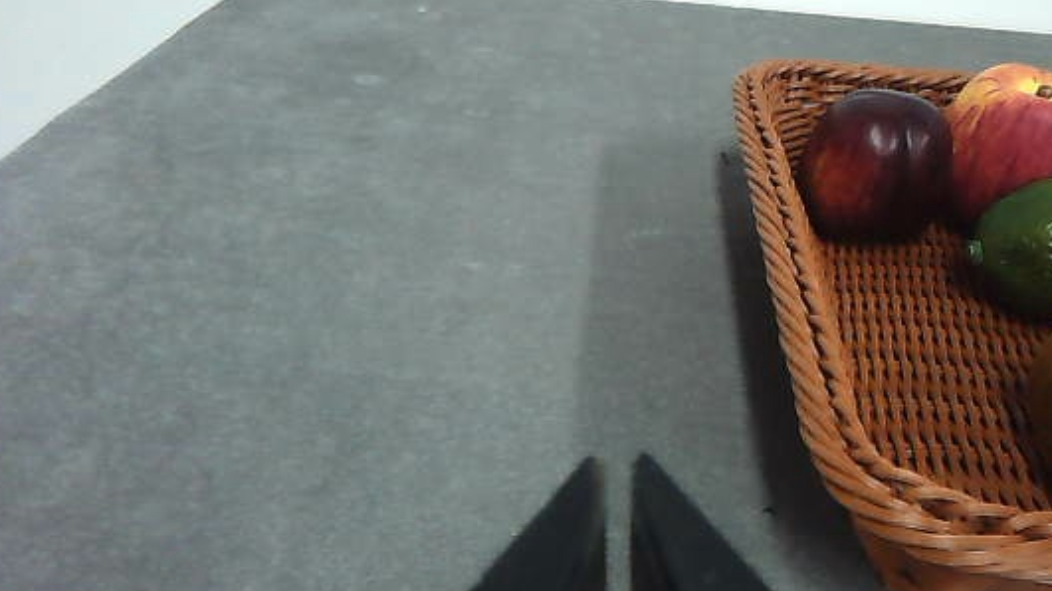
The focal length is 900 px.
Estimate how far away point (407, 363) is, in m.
0.32
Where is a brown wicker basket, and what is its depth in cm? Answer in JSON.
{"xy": [906, 363], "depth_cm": 32.4}
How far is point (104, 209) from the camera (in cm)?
38.5
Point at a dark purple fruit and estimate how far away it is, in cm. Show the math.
Position in the image: (874, 167)
Endpoints: (799, 164), (949, 164)
Apparent size = 949 - 799 = 150 px
Physical size ≈ 6.1 cm
Distance from the camera = focal length · physical size / apparent size = 900 · 6.1 / 150 = 36.6 cm
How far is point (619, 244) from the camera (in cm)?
39.6
